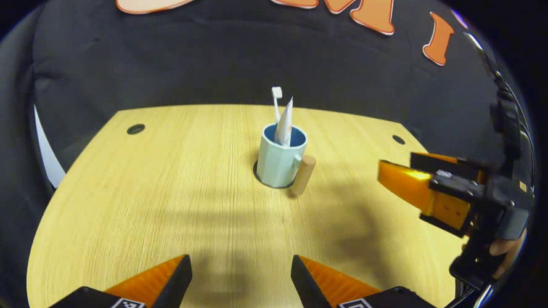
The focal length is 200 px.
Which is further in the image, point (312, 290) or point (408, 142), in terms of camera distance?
point (408, 142)

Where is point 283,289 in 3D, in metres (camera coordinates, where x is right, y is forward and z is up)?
(0.022, 0.215, -0.213)

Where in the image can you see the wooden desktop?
(168, 209)

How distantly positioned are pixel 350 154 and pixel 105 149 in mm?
650

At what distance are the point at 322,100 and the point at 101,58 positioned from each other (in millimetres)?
717

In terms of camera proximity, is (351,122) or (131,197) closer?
(131,197)

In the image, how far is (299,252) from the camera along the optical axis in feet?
0.885

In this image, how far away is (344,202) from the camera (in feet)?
1.194

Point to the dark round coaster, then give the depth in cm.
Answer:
(257, 170), 37.5 cm

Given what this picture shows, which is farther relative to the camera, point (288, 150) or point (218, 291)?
point (288, 150)

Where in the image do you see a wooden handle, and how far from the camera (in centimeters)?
(304, 175), 30.6 centimeters

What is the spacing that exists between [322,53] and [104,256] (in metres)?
0.733

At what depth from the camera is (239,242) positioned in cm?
27.0

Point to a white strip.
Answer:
(44,147)

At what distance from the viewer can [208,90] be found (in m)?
0.547

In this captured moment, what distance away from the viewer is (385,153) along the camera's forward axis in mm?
527

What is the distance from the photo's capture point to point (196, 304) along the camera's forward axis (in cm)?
17.4

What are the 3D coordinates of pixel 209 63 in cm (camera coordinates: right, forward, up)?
(-16.7, 48.1, 29.4)

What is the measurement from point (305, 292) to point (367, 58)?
66.6 cm

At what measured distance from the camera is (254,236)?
0.284 meters

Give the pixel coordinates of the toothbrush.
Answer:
(277,96)

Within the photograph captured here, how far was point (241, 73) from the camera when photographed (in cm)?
52.8
